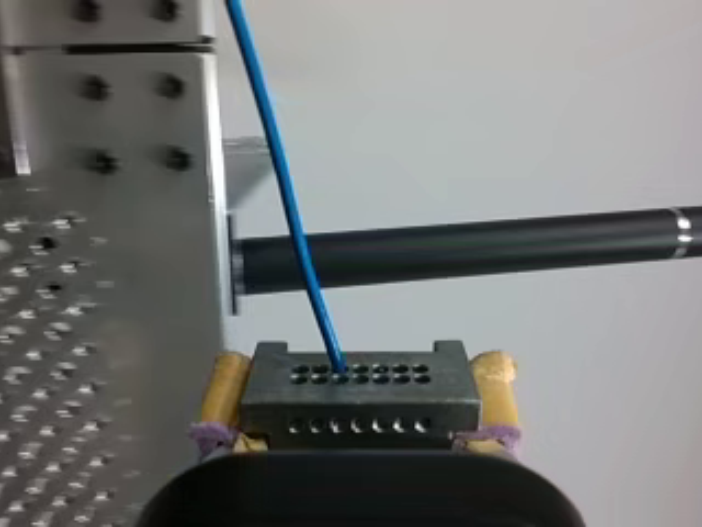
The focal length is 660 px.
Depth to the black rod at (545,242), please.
362 mm.
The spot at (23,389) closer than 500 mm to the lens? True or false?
True.
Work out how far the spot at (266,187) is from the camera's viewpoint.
331 mm.
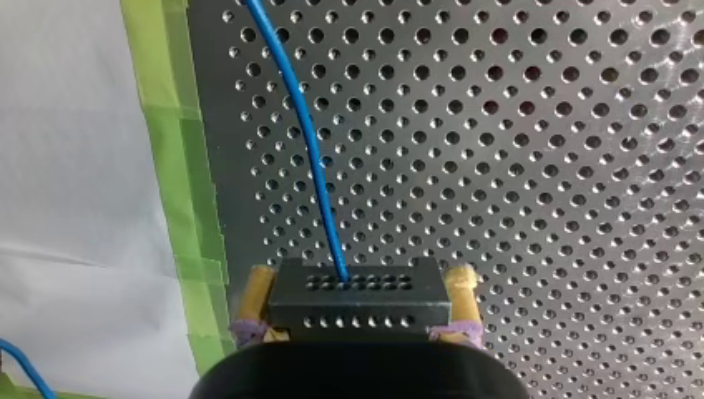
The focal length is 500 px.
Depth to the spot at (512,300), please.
371 mm.
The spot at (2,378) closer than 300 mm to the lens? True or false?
False.
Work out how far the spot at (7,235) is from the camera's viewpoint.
434 mm.
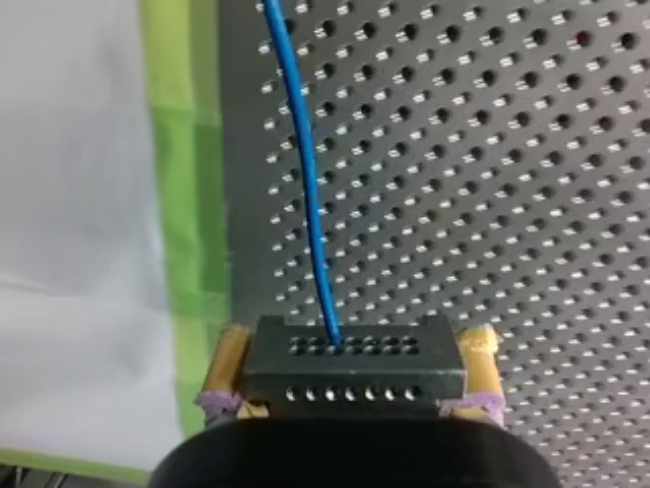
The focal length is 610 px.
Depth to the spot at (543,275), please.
356 mm.
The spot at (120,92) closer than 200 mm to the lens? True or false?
False.
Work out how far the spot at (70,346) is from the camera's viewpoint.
474 mm.
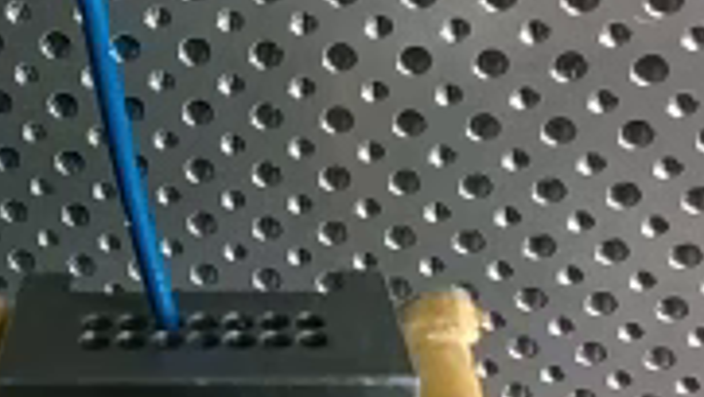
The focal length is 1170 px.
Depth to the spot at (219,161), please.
342 mm.
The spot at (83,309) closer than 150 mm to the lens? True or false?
True.
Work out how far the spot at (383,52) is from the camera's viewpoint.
319 mm.
